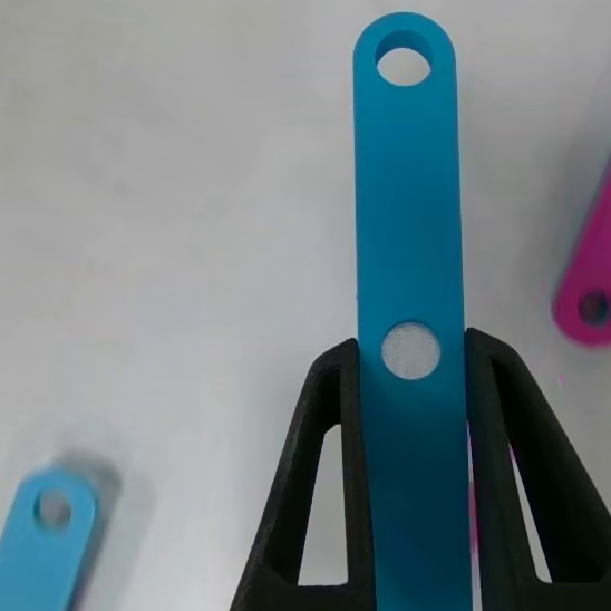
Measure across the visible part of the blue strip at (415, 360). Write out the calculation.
Actual span ≈ 1.8 cm
Edge pixels: (361, 363), (462, 359)
Apparent span = sqrt((462 - 361)^2 + (363 - 359)^2) = 101 px
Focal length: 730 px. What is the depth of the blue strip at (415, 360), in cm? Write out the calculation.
Depth = focal length * actual span / apparent span = 730 * 1.8 / 101 = 13.0 cm
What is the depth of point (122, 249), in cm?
18.8
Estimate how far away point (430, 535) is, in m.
0.13
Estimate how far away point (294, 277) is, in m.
0.19
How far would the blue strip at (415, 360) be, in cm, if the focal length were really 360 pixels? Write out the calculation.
Depth = focal length * actual span / apparent span = 360 * 1.8 / 101 = 6.4 cm
